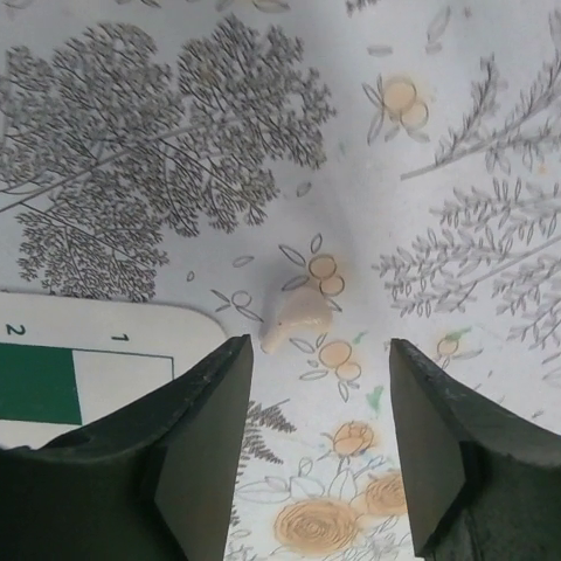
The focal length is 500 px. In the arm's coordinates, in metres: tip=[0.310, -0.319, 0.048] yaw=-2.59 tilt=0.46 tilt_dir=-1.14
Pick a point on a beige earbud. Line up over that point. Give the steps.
Beige earbud: pixel (304, 314)
Spot straight below the gripper: (314, 297)
Gap right in the image: about -0.004 m
Gap up in the image: about -0.007 m
Image right, in the arm's axes = (cos(yaw), sin(yaw)) = (cos(-2.59), sin(-2.59)) = (-0.852, -0.524)
Image up, in the arm's axes = (-sin(yaw), cos(yaw)) = (0.524, -0.852)
Move = gap right * image right + gap up * image up = -0.004 * (-0.852, -0.524) + (-0.007) * (0.524, -0.852) = (0.000, 0.008) m
Goal = tip + move = (0.310, -0.319) + (0.000, 0.008) = (0.310, -0.311) m
Distance to move = sqrt(0.000^2 + 0.008^2) = 0.008 m
Lined up to begin with (within 0.02 m)? 0.008 < 0.02, so yes
